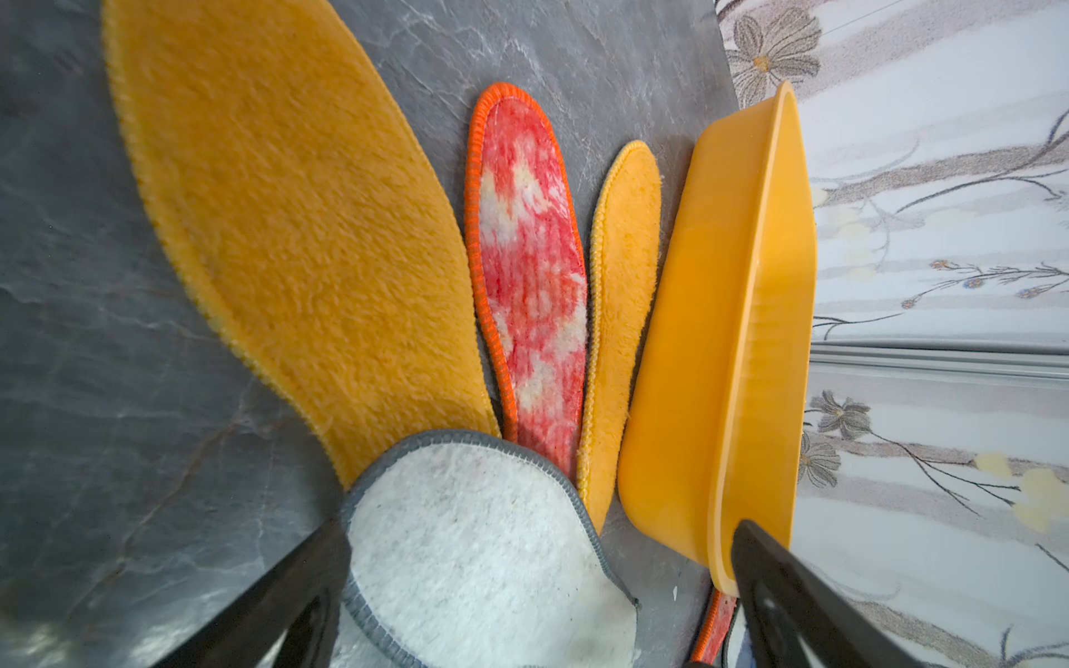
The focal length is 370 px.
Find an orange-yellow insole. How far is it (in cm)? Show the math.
Position in the image: (622, 300)
Edge pixels: (607, 512), (631, 142)
Span in pixels = sqrt((631 - 607)^2 + (512 - 142)^2) = 371 px
True span: about 21.7 cm
Distance = focal length * true span / span in pixels = 370 * 21.7 / 371 = 21.6 cm
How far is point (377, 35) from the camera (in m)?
0.12
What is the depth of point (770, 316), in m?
0.43
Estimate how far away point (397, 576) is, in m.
0.11
